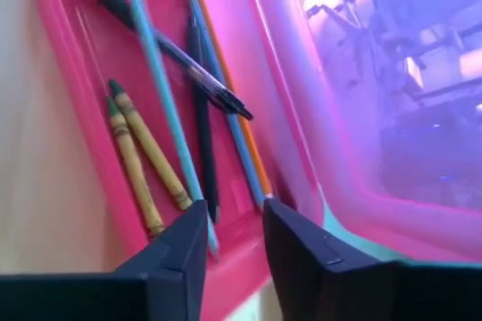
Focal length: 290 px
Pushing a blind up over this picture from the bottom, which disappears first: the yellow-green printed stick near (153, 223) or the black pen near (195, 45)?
the yellow-green printed stick

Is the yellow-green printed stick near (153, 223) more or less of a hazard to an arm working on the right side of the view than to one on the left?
less

